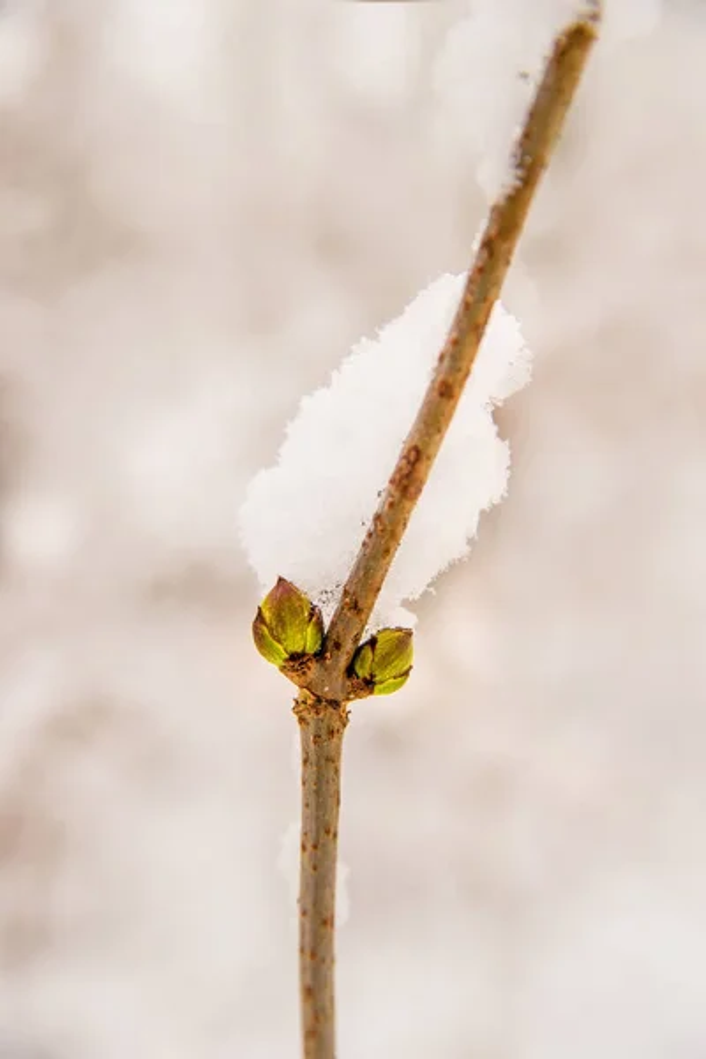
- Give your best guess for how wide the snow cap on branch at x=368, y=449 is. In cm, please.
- Probably around 2.7 centimeters.
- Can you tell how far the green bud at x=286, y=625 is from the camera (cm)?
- It's about 16.1 centimeters away.
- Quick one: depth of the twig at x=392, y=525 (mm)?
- 150 millimeters.
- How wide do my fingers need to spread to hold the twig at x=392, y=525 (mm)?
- It's about 4 millimeters across.
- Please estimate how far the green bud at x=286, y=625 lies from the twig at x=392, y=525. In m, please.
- Best guess: 0.020 meters.
